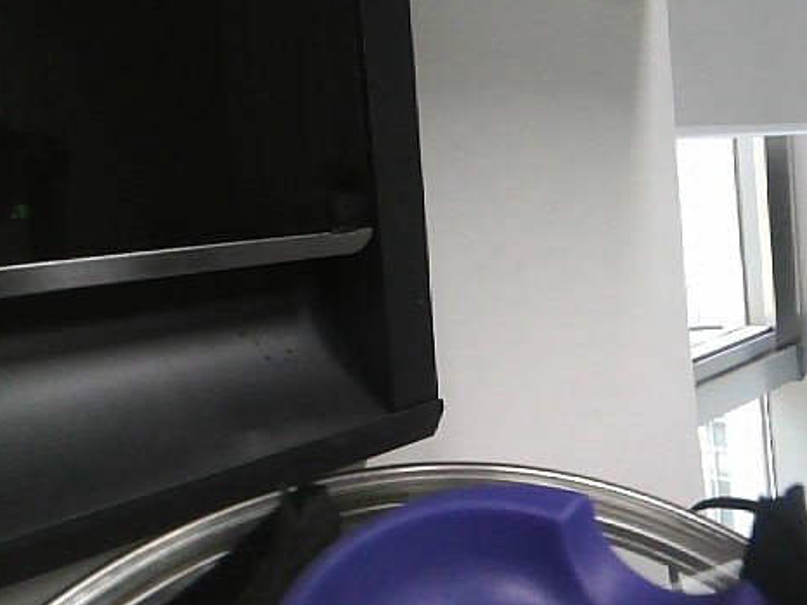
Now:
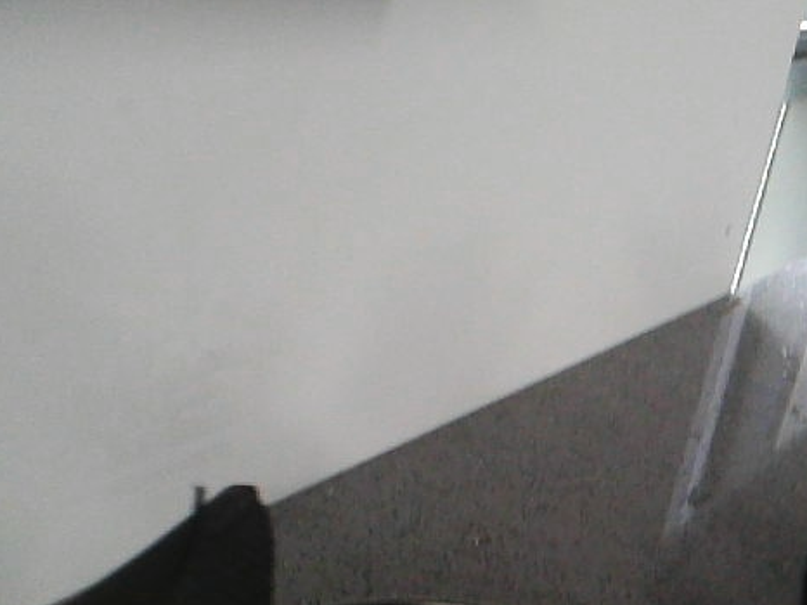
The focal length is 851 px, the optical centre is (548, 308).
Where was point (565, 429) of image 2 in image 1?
out of view
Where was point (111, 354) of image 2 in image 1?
out of view
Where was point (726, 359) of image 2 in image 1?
out of view
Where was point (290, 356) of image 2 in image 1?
out of view
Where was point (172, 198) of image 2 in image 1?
out of view
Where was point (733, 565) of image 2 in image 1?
out of view
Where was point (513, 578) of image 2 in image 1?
out of view
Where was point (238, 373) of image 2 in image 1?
out of view
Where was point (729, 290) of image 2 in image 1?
out of view
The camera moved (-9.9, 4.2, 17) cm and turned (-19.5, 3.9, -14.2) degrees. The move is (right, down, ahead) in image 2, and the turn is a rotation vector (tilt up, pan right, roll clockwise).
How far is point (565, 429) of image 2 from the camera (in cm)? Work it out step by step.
Match in image 1: out of view, so can't triangulate
Estimated depth ~ 54.7 cm
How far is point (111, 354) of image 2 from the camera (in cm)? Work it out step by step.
Match in image 1: out of view, so can't triangulate
Estimated depth ~ 34.4 cm
